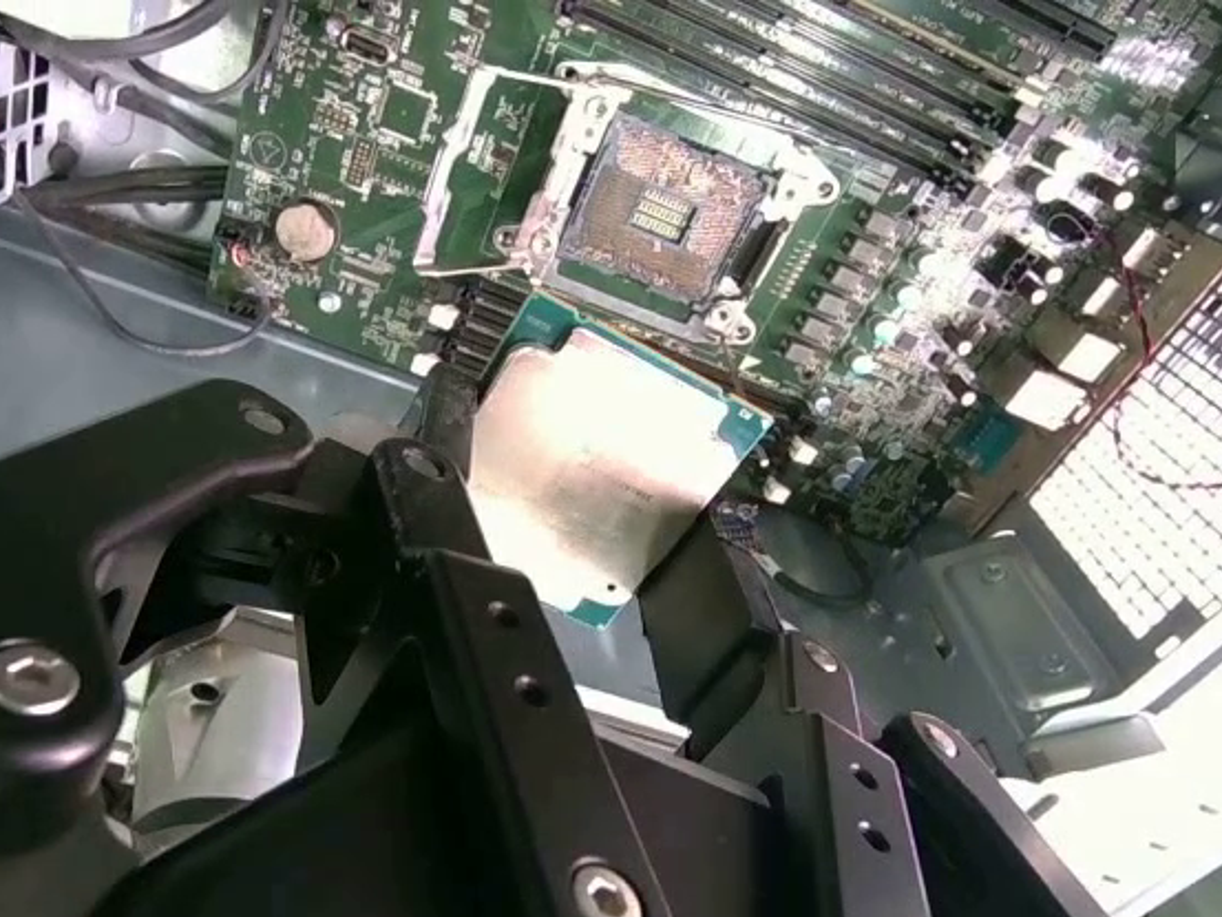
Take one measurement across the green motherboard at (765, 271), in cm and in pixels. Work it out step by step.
Actual span ~ 32.7 cm
Edges: (213, 271), (1161, 271)
Apparent span = 1161 - 213 = 948 px
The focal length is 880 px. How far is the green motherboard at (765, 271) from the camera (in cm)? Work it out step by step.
Distance = focal length * actual span / apparent span = 880 * 32.7 / 948 = 30.4 cm
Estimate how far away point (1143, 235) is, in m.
0.283
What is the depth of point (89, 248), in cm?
31.9
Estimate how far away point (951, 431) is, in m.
0.346
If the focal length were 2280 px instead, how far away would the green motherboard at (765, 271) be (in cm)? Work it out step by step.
Distance = focal length * actual span / apparent span = 2280 * 32.7 / 948 = 78.6 cm
